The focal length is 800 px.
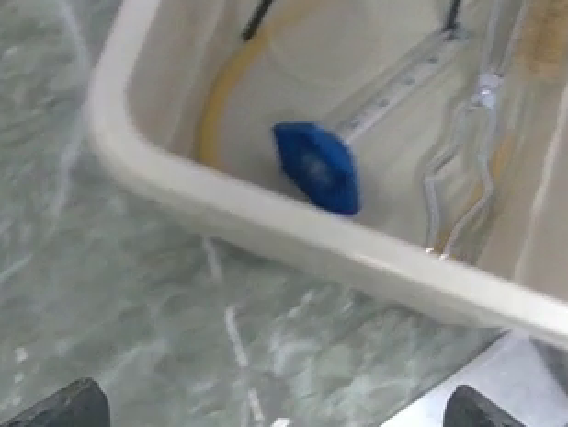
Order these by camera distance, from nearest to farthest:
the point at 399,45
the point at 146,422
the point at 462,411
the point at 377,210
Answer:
the point at 462,411 < the point at 146,422 < the point at 377,210 < the point at 399,45

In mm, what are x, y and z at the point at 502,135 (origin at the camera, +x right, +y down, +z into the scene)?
(115, -40, 421)

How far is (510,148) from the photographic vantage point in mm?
420

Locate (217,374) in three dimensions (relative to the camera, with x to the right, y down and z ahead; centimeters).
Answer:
(-3.3, 8.0, 38.7)

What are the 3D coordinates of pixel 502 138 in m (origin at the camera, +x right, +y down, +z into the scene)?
(0.115, -0.038, 0.421)

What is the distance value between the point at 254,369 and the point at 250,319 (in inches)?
0.98

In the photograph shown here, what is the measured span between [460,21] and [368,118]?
3.10 inches

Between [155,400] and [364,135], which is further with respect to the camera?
[364,135]

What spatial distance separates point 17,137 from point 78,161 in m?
0.031

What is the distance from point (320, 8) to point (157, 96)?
159mm

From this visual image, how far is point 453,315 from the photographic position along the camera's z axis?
1.272 ft

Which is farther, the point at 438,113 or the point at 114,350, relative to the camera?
the point at 438,113

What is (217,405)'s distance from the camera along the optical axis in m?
0.383

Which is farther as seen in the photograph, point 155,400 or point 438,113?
point 438,113

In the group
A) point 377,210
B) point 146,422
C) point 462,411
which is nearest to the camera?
point 462,411

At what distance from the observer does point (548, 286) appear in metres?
0.351

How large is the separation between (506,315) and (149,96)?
15.2cm

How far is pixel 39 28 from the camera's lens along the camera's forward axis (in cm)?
41.8

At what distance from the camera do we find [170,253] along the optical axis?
39.9 centimetres

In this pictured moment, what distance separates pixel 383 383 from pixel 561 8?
21.2 centimetres

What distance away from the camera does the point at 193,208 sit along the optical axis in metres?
0.263

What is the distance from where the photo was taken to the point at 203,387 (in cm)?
38.4

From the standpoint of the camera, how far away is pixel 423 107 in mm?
431
